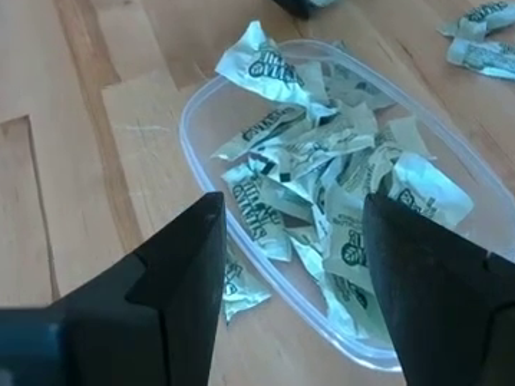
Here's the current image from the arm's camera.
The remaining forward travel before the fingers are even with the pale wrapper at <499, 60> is 17 centimetres.
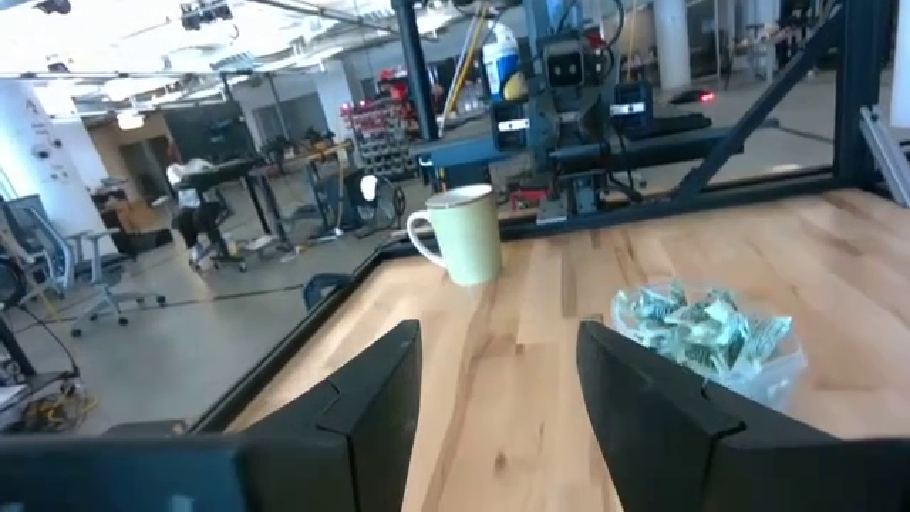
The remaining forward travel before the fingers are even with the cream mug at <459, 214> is 39 centimetres.
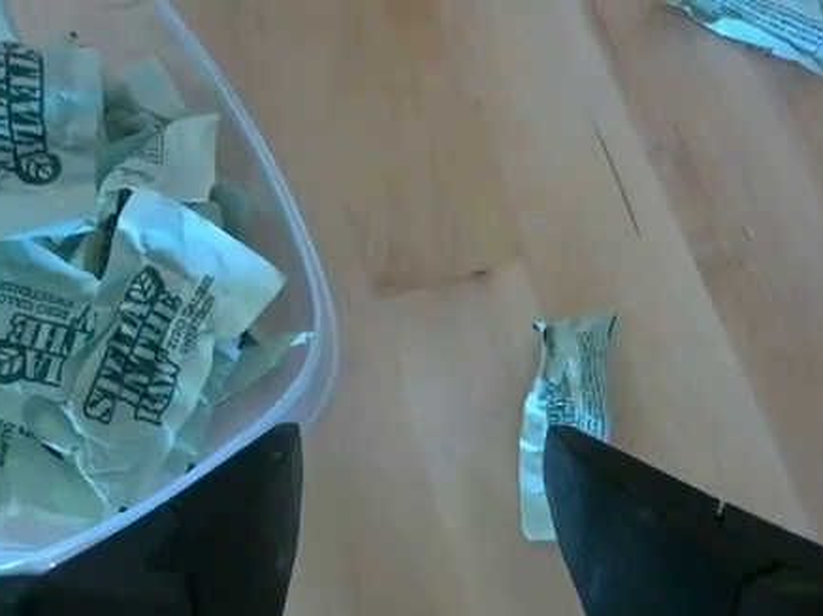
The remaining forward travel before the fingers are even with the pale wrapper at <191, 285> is 2 centimetres.
